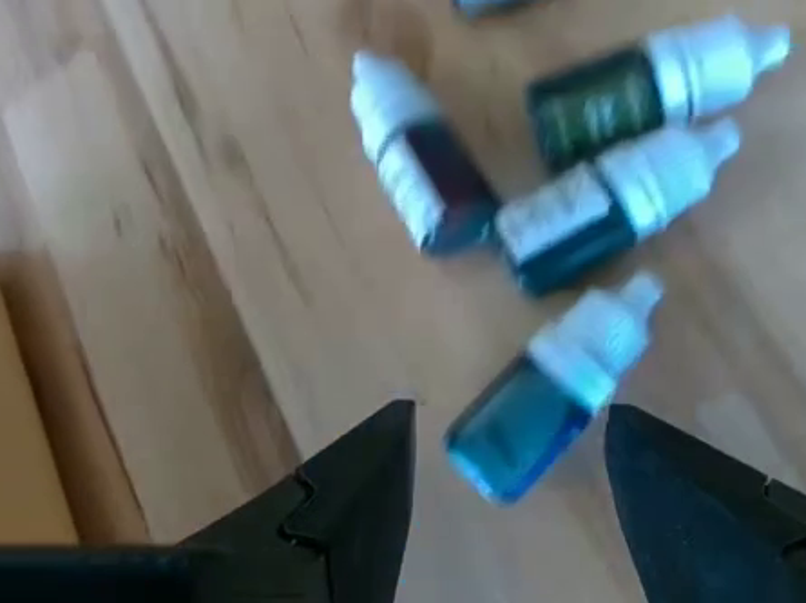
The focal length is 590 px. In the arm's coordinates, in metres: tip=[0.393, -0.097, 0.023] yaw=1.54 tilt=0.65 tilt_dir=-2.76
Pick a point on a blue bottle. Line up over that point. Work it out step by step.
Blue bottle: pixel (540, 399)
Where the gripper would land: (521, 432)
Offset right in the picture ≈ 0.005 m
Offset up in the picture ≈ 0.005 m
Picture right, in the arm's axes = (cos(yaw), sin(yaw)) = (cos(1.54), sin(1.54)) = (0.031, 1.000)
Picture up, in the arm's axes = (-sin(yaw), cos(yaw)) = (-1.000, 0.031)
Move = offset right × picture right + offset up × picture up = 0.005 × (0.031, 1.000) + 0.005 × (-1.000, 0.031) = (-0.005, 0.005) m
Goal = tip + move = (0.393, -0.097) + (-0.005, 0.005) = (0.388, -0.092) m
Length of the move = √((-0.005)² + 0.005²) = 0.007 m
Lined up already (within 0.02 m)? 0.007 < 0.02, so yes
